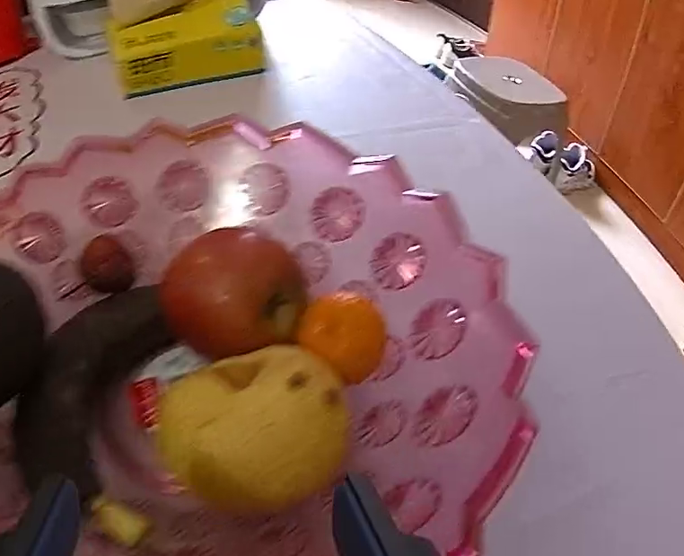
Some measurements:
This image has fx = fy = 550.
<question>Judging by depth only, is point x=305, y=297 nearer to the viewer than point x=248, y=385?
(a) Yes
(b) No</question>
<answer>b</answer>
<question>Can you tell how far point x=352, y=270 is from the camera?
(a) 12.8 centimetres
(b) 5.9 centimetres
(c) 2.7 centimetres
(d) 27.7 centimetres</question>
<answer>d</answer>
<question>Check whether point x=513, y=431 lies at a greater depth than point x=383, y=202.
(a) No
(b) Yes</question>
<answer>a</answer>
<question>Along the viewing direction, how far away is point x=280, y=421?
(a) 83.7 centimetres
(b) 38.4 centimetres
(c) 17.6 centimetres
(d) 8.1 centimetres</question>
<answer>c</answer>
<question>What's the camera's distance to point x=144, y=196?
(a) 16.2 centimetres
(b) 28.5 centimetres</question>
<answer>b</answer>
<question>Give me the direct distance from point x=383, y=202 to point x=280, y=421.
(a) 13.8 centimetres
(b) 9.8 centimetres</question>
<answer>a</answer>
